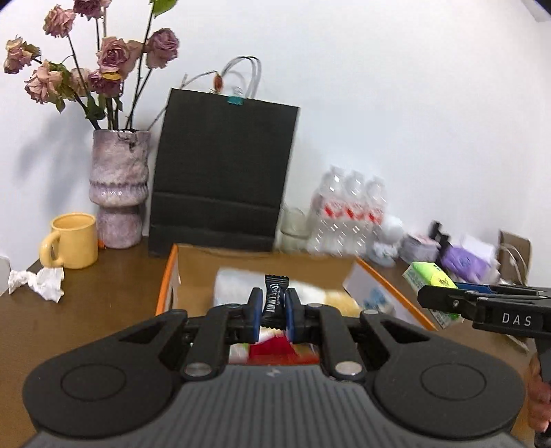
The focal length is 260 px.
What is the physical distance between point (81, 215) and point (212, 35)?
483mm

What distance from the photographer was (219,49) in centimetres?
46.9

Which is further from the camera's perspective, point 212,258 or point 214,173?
point 214,173

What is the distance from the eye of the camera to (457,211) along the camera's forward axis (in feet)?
2.52

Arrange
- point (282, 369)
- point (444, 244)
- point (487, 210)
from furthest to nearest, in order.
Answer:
point (487, 210), point (444, 244), point (282, 369)

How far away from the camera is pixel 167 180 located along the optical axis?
447 millimetres

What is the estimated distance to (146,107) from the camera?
0.48m

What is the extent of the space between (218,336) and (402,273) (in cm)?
66.9

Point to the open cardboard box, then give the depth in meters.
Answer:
(193,265), 0.396 meters

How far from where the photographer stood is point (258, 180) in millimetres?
480

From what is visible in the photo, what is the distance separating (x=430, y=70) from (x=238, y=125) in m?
0.64

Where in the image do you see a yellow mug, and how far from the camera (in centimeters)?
(74, 241), 34.4 centimeters

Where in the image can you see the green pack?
[430,279]

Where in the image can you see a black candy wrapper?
[273, 299]

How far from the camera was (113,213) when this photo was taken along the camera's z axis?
442 mm

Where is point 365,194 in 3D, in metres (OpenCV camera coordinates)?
(0.234, -0.094, 0.631)

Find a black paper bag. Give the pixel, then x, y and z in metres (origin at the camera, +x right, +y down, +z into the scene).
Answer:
(220, 172), at (-0.102, -0.109, 0.466)

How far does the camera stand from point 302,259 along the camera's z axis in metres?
0.44

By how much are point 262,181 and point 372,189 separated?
31.9 centimetres

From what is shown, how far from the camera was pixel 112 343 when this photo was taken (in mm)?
62

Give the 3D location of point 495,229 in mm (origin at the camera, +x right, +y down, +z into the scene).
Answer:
(1022, -8, 869)

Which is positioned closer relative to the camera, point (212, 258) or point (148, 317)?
point (148, 317)
